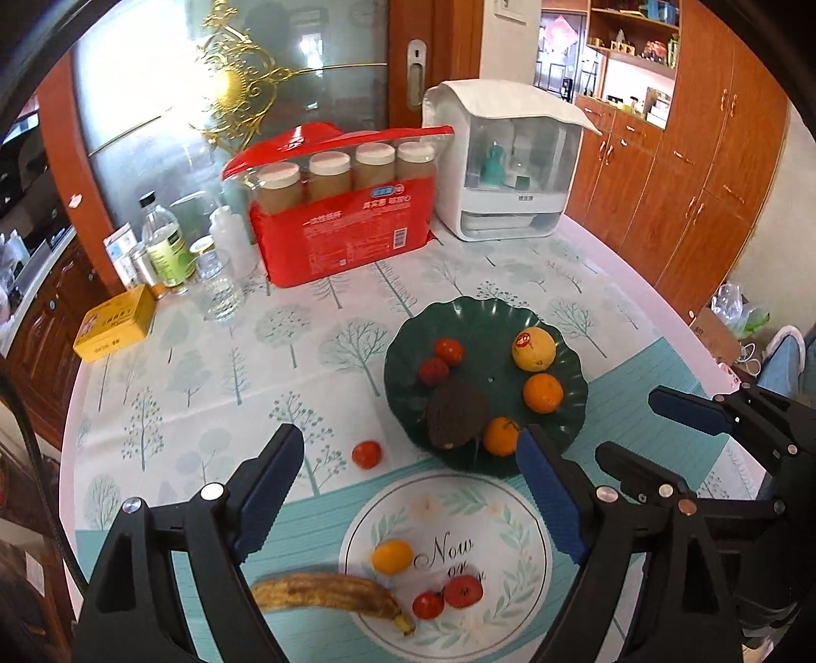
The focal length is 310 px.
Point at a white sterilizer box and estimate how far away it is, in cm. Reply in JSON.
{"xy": [505, 179], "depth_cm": 46.5}
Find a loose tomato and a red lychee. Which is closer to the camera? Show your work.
Loose tomato: pixel (366, 454), depth ≈ 28.6 cm
Red lychee: pixel (434, 371), depth ≈ 33.9 cm
Compare the depths: 28.6 < 33.9
Closer to the camera: loose tomato
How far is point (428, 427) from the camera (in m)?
0.289
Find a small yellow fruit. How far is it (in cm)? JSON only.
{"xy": [391, 557], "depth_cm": 22.0}
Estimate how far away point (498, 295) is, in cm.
46.3
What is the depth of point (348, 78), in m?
0.413
